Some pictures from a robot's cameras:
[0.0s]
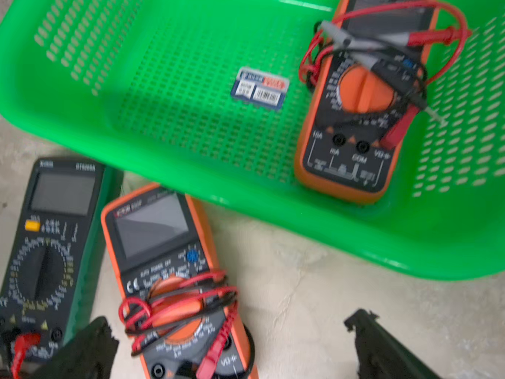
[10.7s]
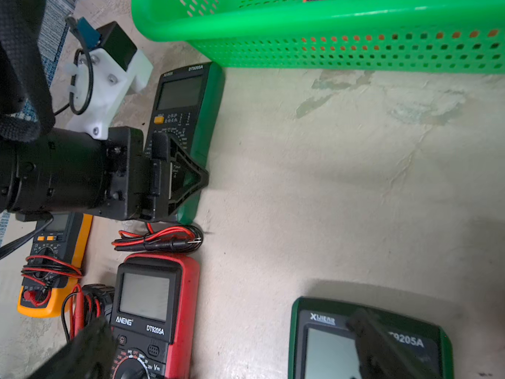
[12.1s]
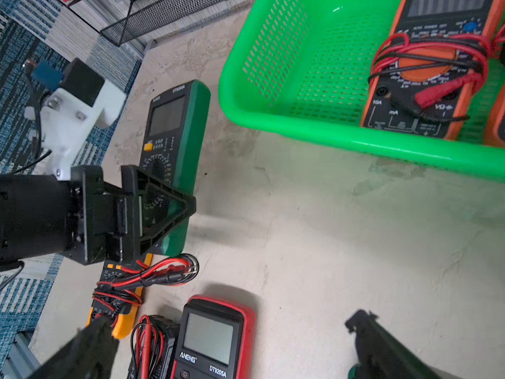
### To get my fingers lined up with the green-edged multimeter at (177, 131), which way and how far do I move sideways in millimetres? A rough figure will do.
Left: 55 millimeters.

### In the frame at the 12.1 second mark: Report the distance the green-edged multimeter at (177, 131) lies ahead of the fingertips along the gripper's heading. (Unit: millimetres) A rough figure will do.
176 millimeters.

